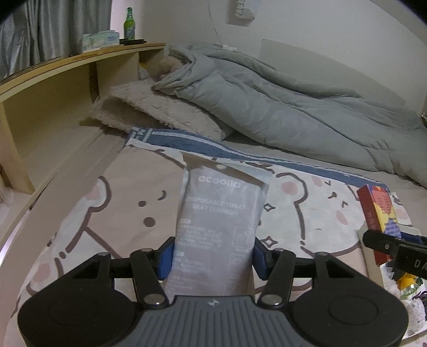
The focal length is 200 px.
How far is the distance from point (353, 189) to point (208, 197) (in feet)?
1.99

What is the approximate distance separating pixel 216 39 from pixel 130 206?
106.3cm

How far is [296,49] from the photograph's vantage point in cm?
84.6

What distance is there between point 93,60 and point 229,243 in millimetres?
694

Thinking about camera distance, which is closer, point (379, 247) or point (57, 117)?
point (379, 247)

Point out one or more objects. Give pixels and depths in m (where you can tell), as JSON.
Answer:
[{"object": "cartoon bear blanket", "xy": [87, 213], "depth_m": 0.342}, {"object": "fluffy beige pillow", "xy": [165, 108], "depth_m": 0.562}, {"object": "green bottle", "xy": [129, 22]}, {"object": "tissue pack", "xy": [100, 40]}, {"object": "rumpled grey duvet", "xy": [280, 106], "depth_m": 0.697}, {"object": "grey pouch", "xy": [221, 221], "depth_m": 0.132}]

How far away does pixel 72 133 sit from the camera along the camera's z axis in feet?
1.88

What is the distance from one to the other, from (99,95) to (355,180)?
4.074 feet

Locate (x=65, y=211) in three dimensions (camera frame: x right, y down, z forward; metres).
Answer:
(-0.332, 0.038, 0.360)

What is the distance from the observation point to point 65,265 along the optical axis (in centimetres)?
25.6

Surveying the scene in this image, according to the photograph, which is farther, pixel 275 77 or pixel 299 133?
pixel 275 77

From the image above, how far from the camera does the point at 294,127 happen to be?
2.172 ft

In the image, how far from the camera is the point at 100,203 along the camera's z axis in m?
0.37

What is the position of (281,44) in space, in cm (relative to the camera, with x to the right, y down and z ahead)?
(39.1, -86.4, 84.7)

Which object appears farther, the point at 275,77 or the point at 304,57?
the point at 304,57

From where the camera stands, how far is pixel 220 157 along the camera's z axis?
0.58 meters

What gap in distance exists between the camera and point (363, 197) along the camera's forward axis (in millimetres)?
168

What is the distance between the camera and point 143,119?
0.59m
